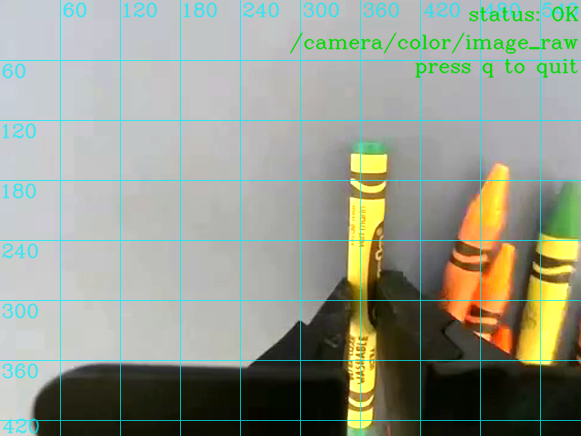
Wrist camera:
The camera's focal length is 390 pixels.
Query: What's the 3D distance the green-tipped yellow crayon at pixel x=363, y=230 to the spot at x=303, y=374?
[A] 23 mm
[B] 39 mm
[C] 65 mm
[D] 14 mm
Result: C
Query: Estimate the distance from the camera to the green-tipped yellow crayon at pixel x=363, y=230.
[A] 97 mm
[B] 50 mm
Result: A
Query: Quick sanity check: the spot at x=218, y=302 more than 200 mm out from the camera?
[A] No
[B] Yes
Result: A
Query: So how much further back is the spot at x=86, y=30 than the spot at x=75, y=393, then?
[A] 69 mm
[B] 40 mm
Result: A
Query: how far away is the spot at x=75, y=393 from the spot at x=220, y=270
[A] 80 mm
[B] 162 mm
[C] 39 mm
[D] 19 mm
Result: A
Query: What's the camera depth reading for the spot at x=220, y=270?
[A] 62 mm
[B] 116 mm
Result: B
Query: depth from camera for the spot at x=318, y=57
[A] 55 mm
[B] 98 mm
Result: B
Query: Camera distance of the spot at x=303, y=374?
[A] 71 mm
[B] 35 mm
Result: B
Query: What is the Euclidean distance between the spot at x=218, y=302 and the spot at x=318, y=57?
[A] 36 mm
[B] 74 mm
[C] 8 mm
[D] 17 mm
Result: B
